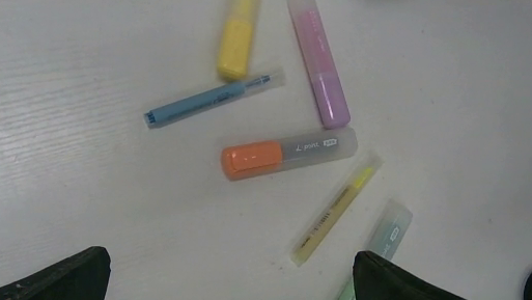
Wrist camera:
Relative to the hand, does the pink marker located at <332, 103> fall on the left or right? From what I can see, right.
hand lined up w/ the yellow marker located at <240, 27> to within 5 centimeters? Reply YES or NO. YES
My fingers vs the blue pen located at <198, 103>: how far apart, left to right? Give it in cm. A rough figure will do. For the blue pen located at <198, 103>: 3 centimeters to the left.
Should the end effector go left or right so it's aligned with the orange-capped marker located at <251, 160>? right
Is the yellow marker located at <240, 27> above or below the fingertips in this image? In the image, the yellow marker located at <240, 27> is above the fingertips.
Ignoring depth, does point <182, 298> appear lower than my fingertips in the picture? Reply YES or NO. YES.
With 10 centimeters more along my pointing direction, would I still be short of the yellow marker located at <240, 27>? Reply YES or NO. YES
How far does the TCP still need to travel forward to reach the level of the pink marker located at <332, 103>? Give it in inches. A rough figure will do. Roughly 8 inches.
